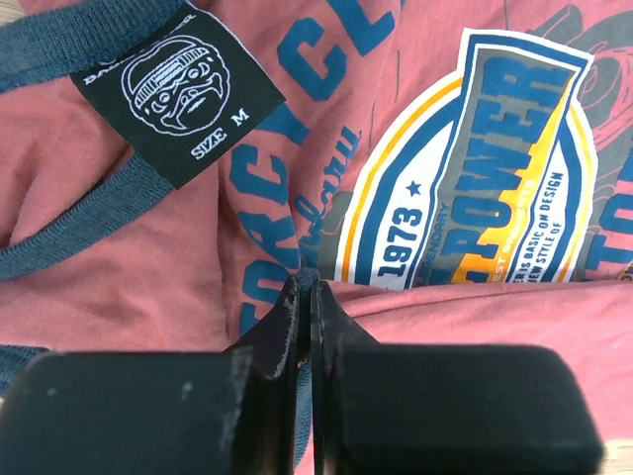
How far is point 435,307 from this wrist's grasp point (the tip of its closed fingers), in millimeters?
59

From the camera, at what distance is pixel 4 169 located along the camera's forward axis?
4.98 inches

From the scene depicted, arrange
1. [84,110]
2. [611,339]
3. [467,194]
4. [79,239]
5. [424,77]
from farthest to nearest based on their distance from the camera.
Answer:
[611,339] → [467,194] → [424,77] → [79,239] → [84,110]

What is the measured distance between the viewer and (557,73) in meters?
0.160

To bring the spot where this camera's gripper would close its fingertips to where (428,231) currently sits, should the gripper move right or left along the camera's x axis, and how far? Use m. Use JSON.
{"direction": "right", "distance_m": 0.053}

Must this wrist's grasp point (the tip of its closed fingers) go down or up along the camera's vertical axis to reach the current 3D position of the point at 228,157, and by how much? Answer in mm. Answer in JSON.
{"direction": "up", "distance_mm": 47}

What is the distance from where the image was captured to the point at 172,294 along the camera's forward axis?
0.465ft

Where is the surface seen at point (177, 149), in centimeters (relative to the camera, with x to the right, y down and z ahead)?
(-3.6, -2.3, 9.9)

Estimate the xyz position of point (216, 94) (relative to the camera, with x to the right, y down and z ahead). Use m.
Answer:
(-0.026, -0.037, 0.099)

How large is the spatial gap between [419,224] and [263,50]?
0.309ft

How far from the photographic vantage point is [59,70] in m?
0.101

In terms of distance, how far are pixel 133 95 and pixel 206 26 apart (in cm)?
2.6

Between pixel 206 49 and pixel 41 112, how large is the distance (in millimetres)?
63

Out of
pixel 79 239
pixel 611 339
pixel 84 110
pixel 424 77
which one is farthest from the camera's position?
pixel 611 339

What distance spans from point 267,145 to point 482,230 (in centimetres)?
10.6

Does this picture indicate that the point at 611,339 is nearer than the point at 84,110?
No

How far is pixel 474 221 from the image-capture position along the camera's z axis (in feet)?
0.578

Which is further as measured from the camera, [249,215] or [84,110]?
[249,215]

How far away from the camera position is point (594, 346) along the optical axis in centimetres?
20.8

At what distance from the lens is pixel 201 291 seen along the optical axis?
14.5 centimetres

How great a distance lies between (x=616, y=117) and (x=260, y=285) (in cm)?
17.5

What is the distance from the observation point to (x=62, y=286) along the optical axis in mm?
134

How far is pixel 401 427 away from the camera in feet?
0.099

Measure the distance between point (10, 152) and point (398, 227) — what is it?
14.4cm

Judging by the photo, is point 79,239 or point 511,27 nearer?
point 79,239

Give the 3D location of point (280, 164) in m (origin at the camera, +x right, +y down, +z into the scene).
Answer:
(-0.014, -0.028, 0.144)

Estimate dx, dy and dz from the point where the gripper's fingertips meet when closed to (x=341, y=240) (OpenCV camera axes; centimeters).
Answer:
(1.4, -1.8, 1.7)
